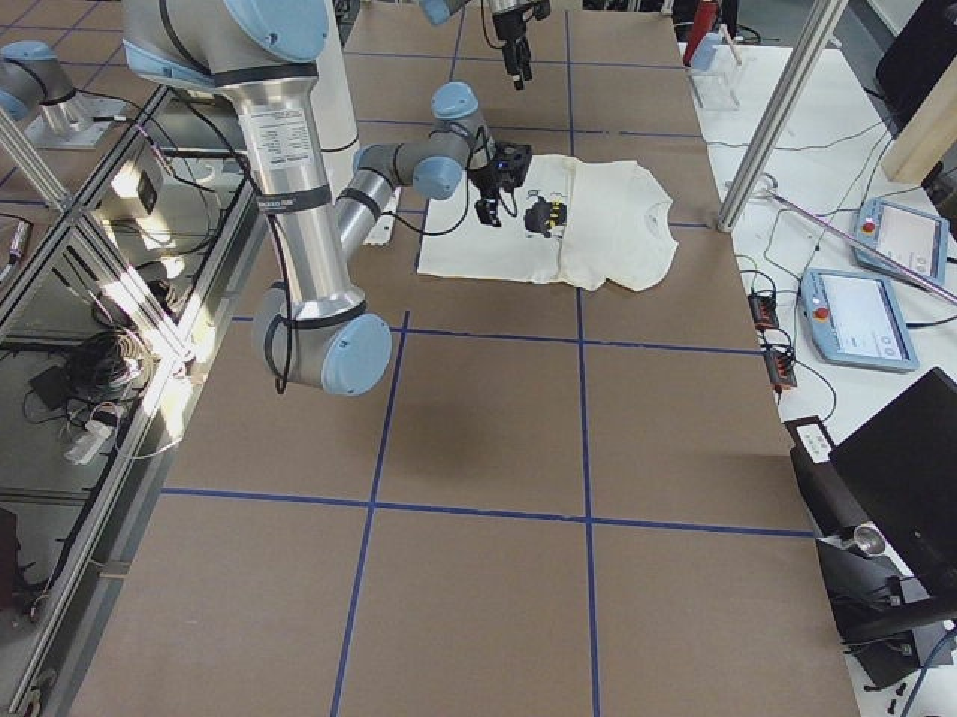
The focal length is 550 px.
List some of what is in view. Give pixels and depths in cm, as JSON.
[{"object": "red cylinder bottle", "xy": [705, 23], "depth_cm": 197.2}, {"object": "clear acrylic rack", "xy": [715, 70], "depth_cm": 191.7}, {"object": "white power strip", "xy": [94, 433], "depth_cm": 184.4}, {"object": "wooden stick", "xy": [722, 27], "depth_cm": 193.8}, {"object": "small black electronics board", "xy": [763, 306], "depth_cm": 137.3}, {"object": "black laptop computer", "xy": [899, 469], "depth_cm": 87.0}]
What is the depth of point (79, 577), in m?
1.67
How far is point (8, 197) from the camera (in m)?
1.53
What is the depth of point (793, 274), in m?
1.49
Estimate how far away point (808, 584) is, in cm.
94.1
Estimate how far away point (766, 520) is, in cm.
100.2
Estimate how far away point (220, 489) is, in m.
1.03
